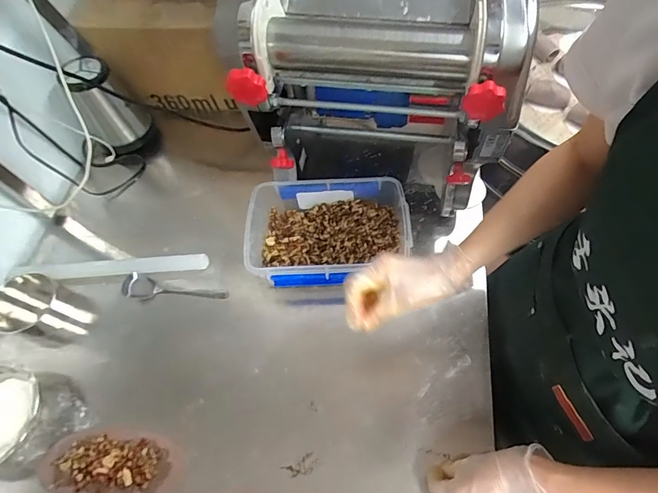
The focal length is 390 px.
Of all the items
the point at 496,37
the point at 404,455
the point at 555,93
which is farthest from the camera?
the point at 555,93

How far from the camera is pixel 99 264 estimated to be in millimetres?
685

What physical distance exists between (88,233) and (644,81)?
902mm

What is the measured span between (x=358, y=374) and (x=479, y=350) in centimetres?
18.8

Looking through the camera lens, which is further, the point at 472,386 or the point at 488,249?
the point at 472,386

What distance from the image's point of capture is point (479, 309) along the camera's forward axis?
608 mm

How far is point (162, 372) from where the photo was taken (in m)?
0.614

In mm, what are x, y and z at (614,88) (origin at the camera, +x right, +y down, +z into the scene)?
(214, -118, 272)

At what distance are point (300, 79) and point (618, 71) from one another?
1.182 ft

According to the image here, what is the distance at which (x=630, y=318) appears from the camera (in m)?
0.272

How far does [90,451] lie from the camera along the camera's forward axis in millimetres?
565

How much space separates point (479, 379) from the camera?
0.555 meters

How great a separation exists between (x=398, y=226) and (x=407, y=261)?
0.240 m

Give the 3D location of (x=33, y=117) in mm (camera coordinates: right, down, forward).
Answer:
(-482, -213, 705)

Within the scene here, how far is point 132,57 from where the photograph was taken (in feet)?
2.459

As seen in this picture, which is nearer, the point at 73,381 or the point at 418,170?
the point at 73,381

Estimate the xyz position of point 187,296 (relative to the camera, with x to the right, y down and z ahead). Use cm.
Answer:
(-22.5, 8.1, 66.4)

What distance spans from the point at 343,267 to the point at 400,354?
165 millimetres

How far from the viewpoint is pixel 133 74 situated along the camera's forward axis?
79.4cm

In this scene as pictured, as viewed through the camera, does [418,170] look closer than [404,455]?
No

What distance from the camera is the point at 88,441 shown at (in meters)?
0.574

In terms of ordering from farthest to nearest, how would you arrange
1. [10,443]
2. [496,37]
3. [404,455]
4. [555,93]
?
[555,93]
[10,443]
[404,455]
[496,37]

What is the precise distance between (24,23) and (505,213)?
748 millimetres
